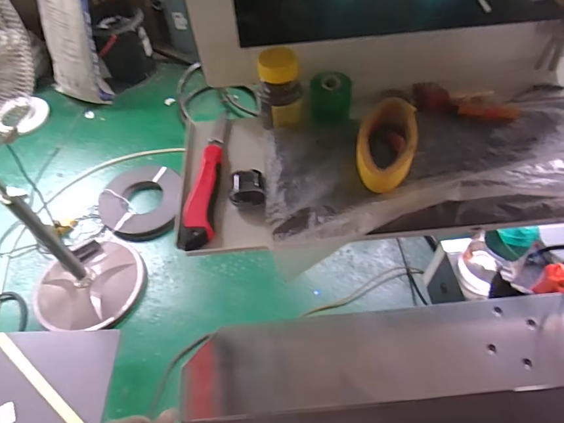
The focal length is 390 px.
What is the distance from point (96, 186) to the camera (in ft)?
6.16

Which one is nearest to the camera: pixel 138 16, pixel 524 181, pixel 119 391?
pixel 524 181

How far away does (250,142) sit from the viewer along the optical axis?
528mm

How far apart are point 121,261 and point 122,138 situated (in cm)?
78.7

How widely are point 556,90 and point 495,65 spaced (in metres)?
0.09

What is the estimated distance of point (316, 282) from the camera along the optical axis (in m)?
1.56

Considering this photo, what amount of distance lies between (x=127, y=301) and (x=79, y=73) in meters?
1.35

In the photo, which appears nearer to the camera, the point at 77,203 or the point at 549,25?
the point at 549,25

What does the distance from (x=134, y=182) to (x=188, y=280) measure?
0.57m

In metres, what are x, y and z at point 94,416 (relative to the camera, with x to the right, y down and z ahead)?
(-0.570, 0.625, 1.202)

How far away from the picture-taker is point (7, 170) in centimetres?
180.9

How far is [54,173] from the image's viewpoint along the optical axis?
6.492ft

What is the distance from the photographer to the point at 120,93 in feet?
7.64

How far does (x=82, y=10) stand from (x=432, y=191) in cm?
218.6

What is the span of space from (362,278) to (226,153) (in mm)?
1162

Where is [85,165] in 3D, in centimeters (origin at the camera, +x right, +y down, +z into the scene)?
(-100.7, -23.4, 202.4)

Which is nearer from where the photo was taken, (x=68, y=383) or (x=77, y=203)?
(x=68, y=383)

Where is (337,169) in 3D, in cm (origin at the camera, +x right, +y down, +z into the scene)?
(6.3, -4.7, 44.9)

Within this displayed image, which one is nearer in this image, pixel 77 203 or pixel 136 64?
pixel 77 203

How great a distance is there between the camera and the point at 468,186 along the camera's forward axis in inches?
14.86

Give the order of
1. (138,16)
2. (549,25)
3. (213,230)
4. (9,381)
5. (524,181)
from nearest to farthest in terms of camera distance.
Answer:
(524,181) → (213,230) → (549,25) → (9,381) → (138,16)

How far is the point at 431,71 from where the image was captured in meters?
0.59

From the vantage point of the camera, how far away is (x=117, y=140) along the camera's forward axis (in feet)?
6.95
